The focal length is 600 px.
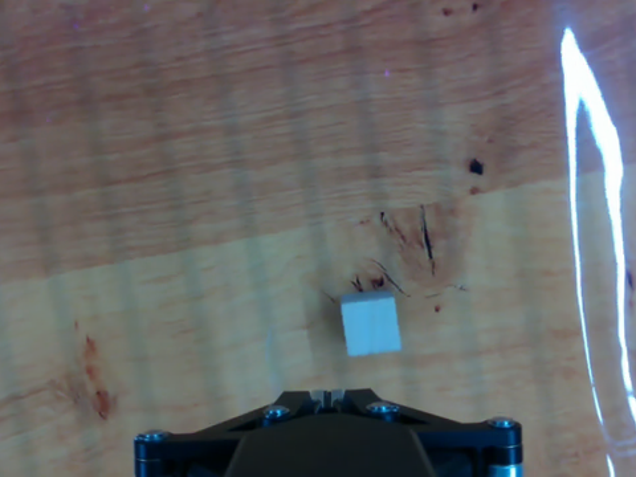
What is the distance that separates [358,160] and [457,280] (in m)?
0.094

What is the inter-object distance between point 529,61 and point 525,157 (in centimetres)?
5.6

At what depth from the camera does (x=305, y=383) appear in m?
0.369

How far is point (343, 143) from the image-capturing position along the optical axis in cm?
35.8

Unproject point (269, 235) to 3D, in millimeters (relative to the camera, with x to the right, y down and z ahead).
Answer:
(-29, -2, 363)

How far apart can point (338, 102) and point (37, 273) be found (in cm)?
20.8

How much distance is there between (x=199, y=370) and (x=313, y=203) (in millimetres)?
124

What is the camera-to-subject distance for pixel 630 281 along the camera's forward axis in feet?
1.185

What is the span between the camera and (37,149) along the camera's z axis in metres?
0.360

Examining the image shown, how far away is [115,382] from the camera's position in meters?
0.370

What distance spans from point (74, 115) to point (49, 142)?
0.072 feet

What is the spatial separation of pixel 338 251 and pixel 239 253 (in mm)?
60

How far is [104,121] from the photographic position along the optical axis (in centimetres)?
35.9

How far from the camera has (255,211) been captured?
362mm

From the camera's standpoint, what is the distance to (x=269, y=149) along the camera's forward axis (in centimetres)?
35.9

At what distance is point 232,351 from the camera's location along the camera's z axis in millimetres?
367

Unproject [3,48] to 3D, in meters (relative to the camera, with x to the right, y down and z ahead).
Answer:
(-0.184, -0.111, 0.356)

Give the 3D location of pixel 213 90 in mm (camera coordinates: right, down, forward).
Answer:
(-61, -87, 357)
